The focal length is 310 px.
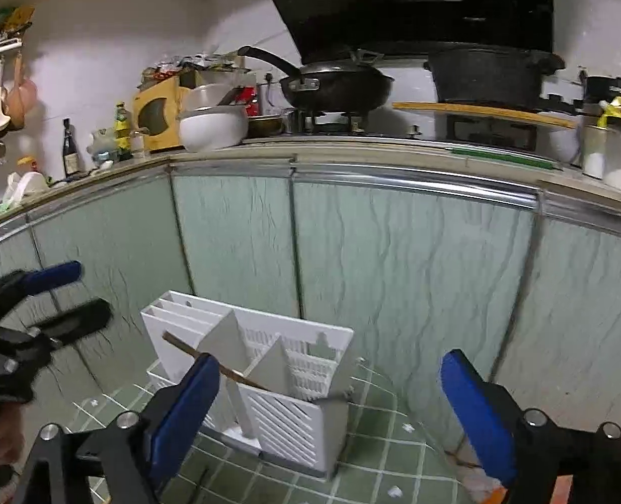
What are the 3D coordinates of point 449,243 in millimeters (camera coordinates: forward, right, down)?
(466, 224, -16)

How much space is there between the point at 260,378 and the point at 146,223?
70.5 cm

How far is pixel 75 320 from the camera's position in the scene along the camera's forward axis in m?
0.123

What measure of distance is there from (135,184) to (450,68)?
845 mm

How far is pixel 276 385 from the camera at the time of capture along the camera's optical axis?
0.308 metres

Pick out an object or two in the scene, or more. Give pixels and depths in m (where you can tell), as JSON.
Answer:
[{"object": "brown wooden chopstick", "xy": [195, 354]}, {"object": "white slotted utensil caddy", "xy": [292, 427], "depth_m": 0.254}, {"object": "wok", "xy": [335, 84], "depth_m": 0.682}, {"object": "pot", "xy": [487, 75], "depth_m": 0.495}]

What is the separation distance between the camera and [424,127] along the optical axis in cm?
94.3

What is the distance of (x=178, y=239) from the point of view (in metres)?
0.913

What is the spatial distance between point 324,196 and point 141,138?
0.930m

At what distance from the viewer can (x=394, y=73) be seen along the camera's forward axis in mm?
915

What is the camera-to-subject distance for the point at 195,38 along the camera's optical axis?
1261mm

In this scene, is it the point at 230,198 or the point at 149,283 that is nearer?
the point at 230,198

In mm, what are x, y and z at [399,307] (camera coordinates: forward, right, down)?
(563, 168, 104)

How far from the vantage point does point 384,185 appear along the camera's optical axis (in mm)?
498

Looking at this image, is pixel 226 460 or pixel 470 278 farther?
pixel 470 278

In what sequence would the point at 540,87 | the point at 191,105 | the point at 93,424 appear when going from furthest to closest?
the point at 191,105, the point at 540,87, the point at 93,424

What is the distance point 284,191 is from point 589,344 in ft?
2.125

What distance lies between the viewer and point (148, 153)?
108.1cm
